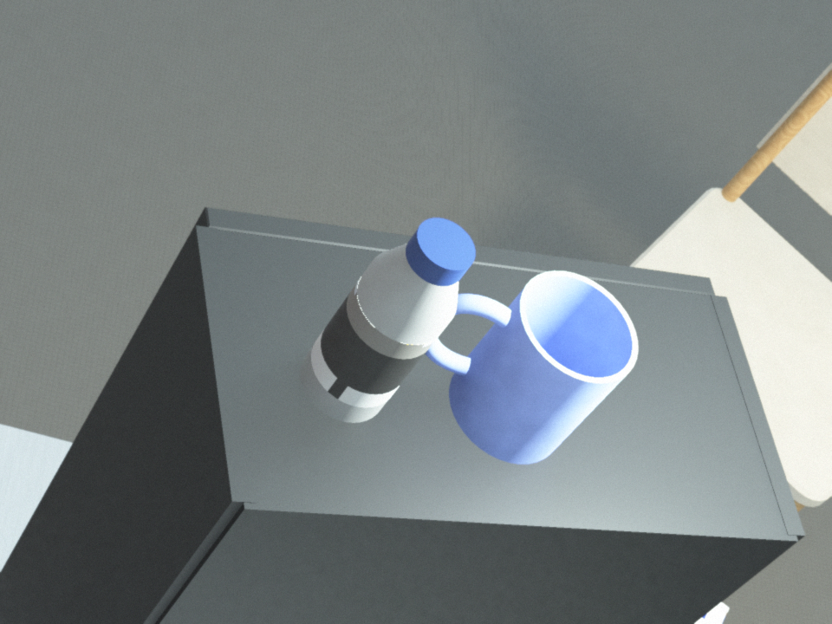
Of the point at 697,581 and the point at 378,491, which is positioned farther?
the point at 697,581

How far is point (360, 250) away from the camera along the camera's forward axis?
947 mm

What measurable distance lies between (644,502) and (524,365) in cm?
12.8

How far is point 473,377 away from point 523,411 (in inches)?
1.36

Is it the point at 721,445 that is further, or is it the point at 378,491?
the point at 721,445

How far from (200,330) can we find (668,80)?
2.92 metres

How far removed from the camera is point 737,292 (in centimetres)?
265.8

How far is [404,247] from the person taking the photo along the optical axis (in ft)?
2.67

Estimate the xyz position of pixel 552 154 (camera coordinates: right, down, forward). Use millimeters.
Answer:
(267, -307, 3384)

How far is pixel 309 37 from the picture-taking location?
10.732 feet

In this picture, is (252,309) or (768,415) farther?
(768,415)

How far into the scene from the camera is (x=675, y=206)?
3457 mm

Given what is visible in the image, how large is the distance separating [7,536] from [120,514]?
0.49m

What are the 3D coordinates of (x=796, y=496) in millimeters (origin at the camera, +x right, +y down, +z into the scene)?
(546, 264, 2482)

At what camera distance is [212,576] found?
34.40 inches

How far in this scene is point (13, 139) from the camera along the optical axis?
9.244 ft

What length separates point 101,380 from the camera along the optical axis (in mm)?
2624

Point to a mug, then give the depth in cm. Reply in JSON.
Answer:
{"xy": [523, 380], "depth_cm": 86.2}
